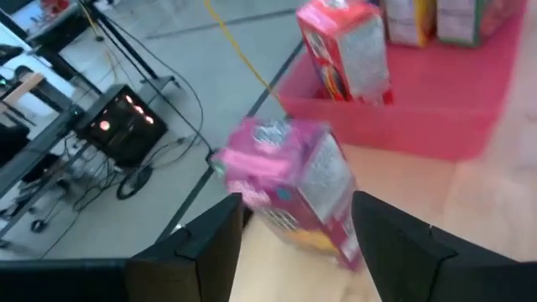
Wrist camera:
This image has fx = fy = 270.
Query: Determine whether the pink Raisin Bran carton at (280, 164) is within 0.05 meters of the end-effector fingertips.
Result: Yes.
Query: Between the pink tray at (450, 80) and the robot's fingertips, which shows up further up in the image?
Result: The pink tray at (450, 80).
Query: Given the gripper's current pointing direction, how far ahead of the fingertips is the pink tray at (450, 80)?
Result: 19.0 centimeters.
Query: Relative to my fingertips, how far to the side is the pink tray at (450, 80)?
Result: Right: 17.4 centimeters.
